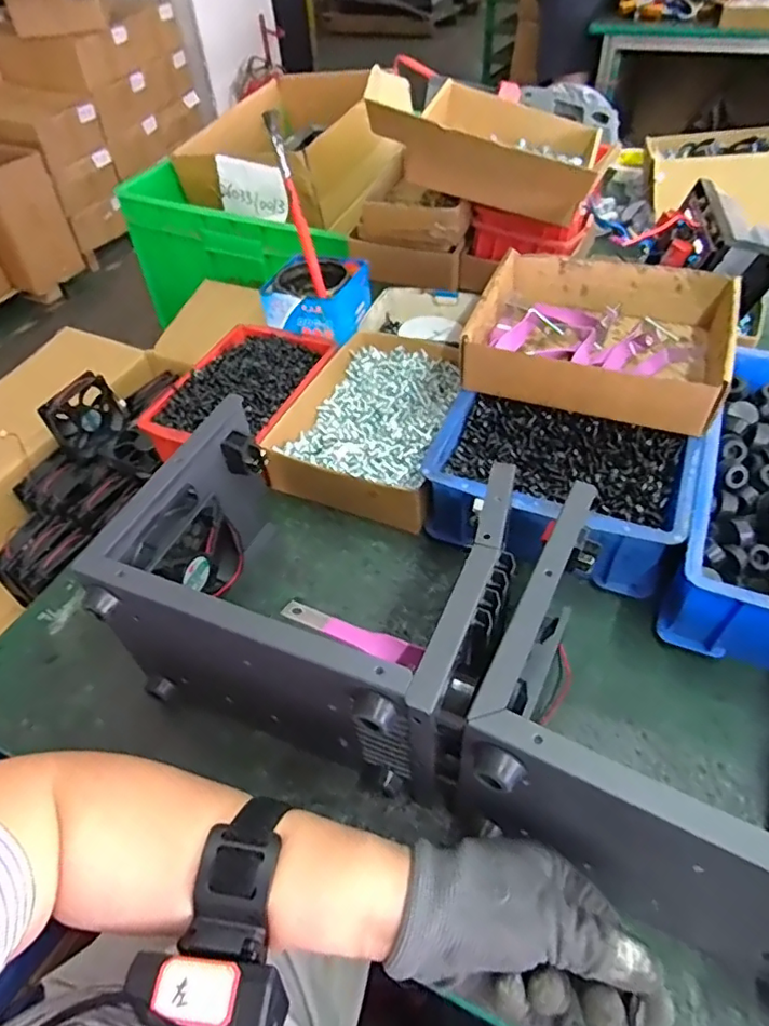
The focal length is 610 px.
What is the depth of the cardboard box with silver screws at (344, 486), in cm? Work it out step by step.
Edge pixels: (380, 333), (344, 512)
Physical span ≈ 18.6 cm
Span in the image = √((380 - 344)² + (512 - 333)²) = 183 px
Depth = focal length × physical span / span in the image = 610 × 18.6 / 183 = 62.0 cm
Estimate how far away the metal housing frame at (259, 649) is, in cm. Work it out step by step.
Edge pixels: (73, 562), (459, 657)
Physical span ≈ 27.8 cm
Span in the image = √((459 - 73)² + (657 - 562)²) = 398 px
Depth = focal length × physical span / span in the image = 610 × 27.8 / 398 = 42.6 cm
